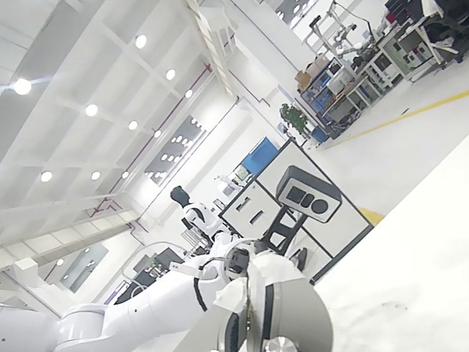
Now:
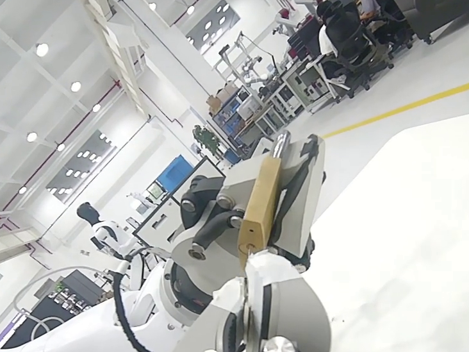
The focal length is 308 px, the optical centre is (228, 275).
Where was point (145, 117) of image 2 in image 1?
[234, 98]
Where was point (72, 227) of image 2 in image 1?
[165, 209]
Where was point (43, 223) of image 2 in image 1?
[142, 204]
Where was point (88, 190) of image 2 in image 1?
[180, 174]
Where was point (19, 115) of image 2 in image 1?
[121, 106]
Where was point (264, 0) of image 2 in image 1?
out of view
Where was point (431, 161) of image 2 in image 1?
out of view
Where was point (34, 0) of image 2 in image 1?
out of view
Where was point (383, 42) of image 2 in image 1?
out of view
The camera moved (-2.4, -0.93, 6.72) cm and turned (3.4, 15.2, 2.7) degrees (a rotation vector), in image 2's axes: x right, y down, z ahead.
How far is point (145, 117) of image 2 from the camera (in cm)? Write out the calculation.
Same point in image 1: (234, 98)
Lens distortion: small
With the camera's turn undone = (234, 98) rotated by (-3.4, -15.2, -2.7) degrees = (144, 118)
Disparity in x = 144 - 145 = -1 px, too small to triangulate
Estimated depth ≈ 536.4 cm
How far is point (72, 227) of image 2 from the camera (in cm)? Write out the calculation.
Same point in image 1: (165, 209)
Lens distortion: small
With the camera's turn undone = (165, 209) rotated by (-3.4, -15.2, -2.7) degrees = (71, 228)
Disparity in x = 71 - 72 = -1 px, too small to triangulate
Estimated depth ≈ 527.2 cm
